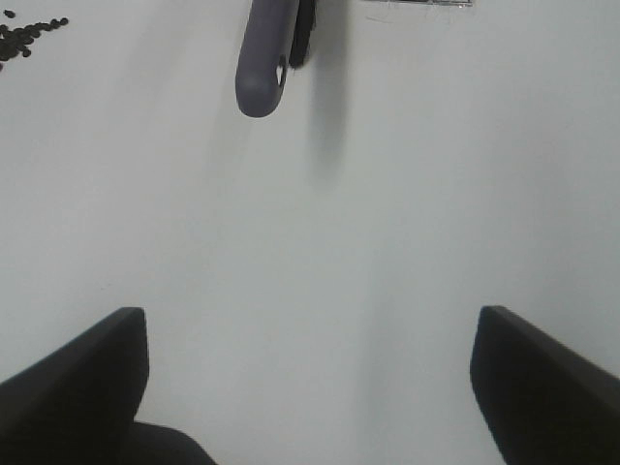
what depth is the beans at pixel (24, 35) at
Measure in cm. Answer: 46.6 cm
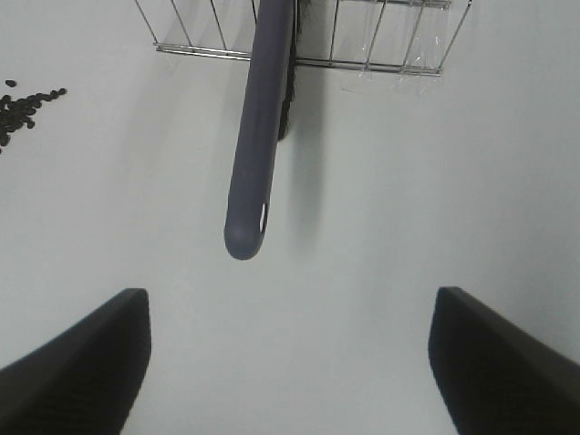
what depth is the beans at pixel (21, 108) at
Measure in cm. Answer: 47.3 cm
